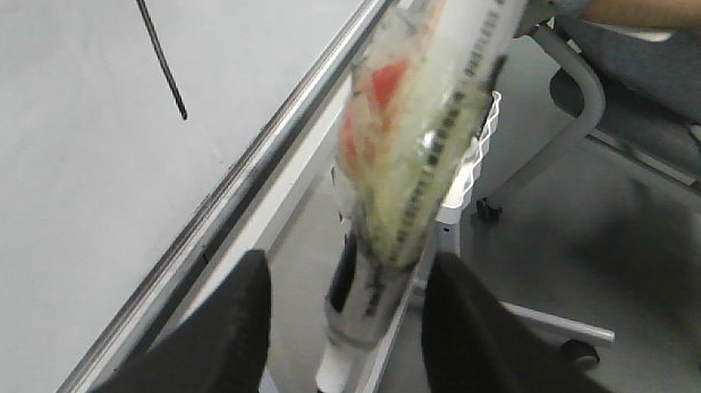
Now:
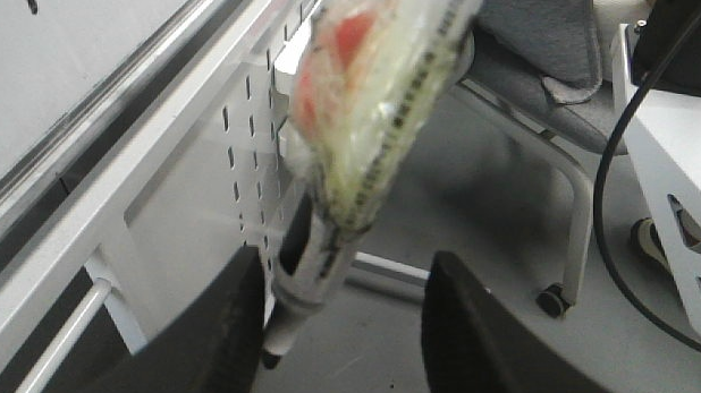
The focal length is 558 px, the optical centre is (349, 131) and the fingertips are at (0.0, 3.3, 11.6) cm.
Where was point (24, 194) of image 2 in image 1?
[180, 265]
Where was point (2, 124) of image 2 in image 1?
[164, 209]
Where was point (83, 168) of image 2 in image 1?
[222, 237]
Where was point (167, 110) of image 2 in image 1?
[284, 179]
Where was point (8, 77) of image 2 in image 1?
[167, 172]
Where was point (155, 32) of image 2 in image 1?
[274, 114]
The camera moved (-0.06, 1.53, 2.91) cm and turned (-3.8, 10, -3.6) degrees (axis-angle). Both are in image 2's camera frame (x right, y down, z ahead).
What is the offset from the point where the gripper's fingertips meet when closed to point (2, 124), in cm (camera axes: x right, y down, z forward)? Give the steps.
Same point in image 1: (164, 209)
Lens distortion: too large to triangulate
Estimated depth ≈ 21.0 cm
Right of the camera ≈ -12.9 cm
Down from the camera ≈ -0.3 cm
Offset = (right, down, depth) − fingertips = (-12.9, -0.3, 21.0) − (0.0, 3.3, 11.6) = (-12.9, -3.6, 9.4) cm
Is that point where the fingertips would close? no
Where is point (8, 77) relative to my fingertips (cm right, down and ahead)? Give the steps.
Same point in image 1: (167, 172)
Lens distortion: small
Corrected for the turn = (167, 172) rotated by (3.8, -10, 3.6) degrees = (51, 121)
Shift in y = 121 − 77 = 44 px
Pixels from centre = 121 − 131 = -10 px
Depth = (focal length × move down − pixels from centre × move ahead) / shift = (558 × 1.53 − (-10) × 2.91) / 44 = (853.74 − (-29.1)) / 44 = 882.84 / 44 = 20.1 cm
Right of the camera ≈ -12.1 cm
Down from the camera ≈ -1.9 cm
Offset = (right, down, depth) − fingertips = (-12.1, -1.9, 20.1) − (0.0, 3.3, 11.6) = (-12.1, -5.2, 8.5) cm
Is that point where the fingertips would close? no
